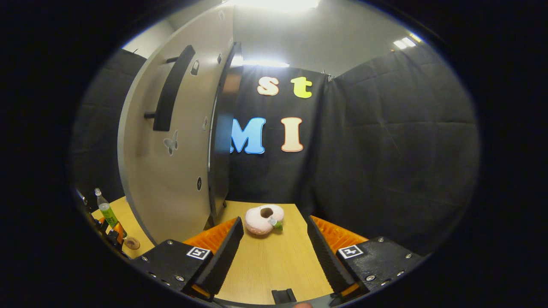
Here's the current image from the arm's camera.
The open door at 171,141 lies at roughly 19.0cm from the camera.
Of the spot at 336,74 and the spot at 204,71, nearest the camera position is the spot at 204,71.
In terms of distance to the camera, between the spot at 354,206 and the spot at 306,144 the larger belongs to the spot at 306,144.
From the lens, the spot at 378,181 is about 54.1cm away.
